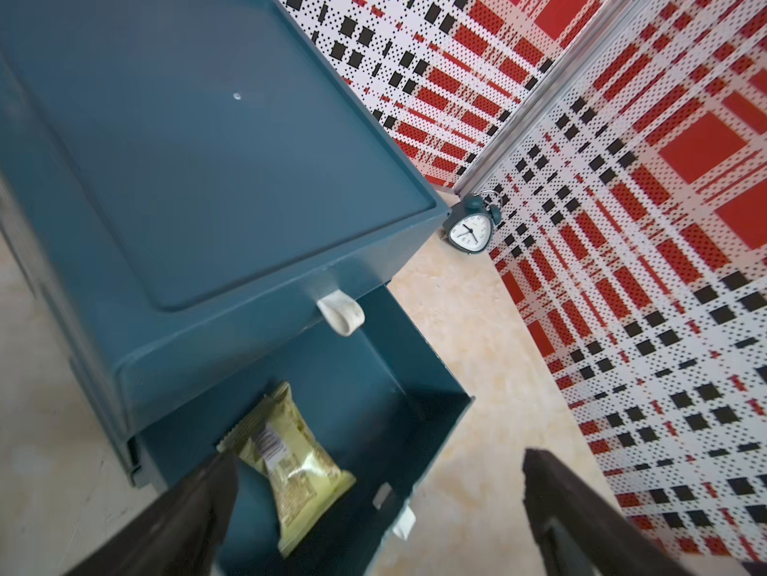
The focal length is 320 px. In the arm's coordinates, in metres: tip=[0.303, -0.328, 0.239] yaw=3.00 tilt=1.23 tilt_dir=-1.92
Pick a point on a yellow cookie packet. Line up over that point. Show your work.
Yellow cookie packet: pixel (271, 438)
Spot straight below the gripper: (253, 523)
Gap right in the picture ≈ -0.005 m, after correcting for the viewing angle (in raw pixels, the point is right of the landing spot)
Gap up in the picture ≈ 0.039 m
Picture right, in the arm's axes = (cos(yaw), sin(yaw)) = (cos(3.00), sin(3.00)) = (-0.990, 0.141)
Picture up, in the arm's axes = (-sin(yaw), cos(yaw)) = (-0.141, -0.990)
Move = gap right * picture right + gap up * picture up = -0.005 * (-0.990, 0.141) + 0.039 * (-0.141, -0.990) = (-0.001, -0.039) m
New position = tip + move = (0.303, -0.328) + (-0.001, -0.039) = (0.302, -0.367) m
Distance to move = sqrt((-0.001)^2 + (-0.039)^2) = 0.039 m
Already lined up (within 0.02 m)? 0.039 >= 0.02, so no
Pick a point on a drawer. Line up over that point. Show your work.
Drawer: pixel (383, 402)
Spot straight below the gripper: (253, 523)
Gap right in the picture ≈ 0.090 m
Gap up in the picture ≈ 0.086 m
Picture right, in the arm's axes = (cos(yaw), sin(yaw)) = (cos(3.00), sin(3.00)) = (-0.990, 0.141)
Picture up, in the arm's axes = (-sin(yaw), cos(yaw)) = (-0.141, -0.990)
Move = gap right * picture right + gap up * picture up = 0.090 * (-0.990, 0.141) + 0.086 * (-0.141, -0.990) = (-0.101, -0.072) m
New position = tip + move = (0.303, -0.328) + (-0.101, -0.072) = (0.202, -0.400) m
Distance to move = sqrt((-0.101)^2 + (-0.072)^2) = 0.124 m
Already lined up (within 0.02 m)? 0.124 >= 0.02, so no
